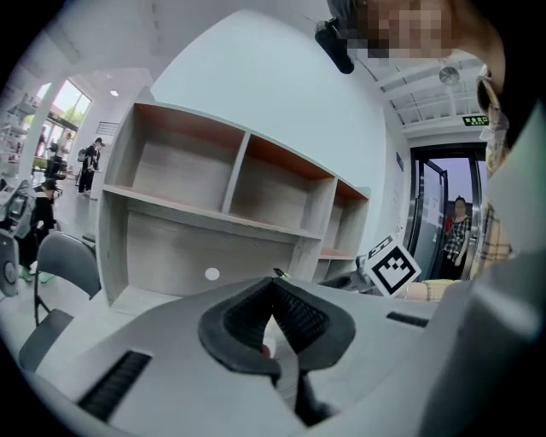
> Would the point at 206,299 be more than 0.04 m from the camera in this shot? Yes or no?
Yes.
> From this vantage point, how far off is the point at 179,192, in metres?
The estimated depth of the point at 179,192 from the camera is 0.337 m.
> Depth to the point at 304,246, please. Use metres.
From the viewpoint of this photo, the point at 304,246 is 0.459 m away.
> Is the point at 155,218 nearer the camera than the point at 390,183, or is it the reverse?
The point at 155,218 and the point at 390,183 differ in depth, and the closer of them is the point at 155,218.
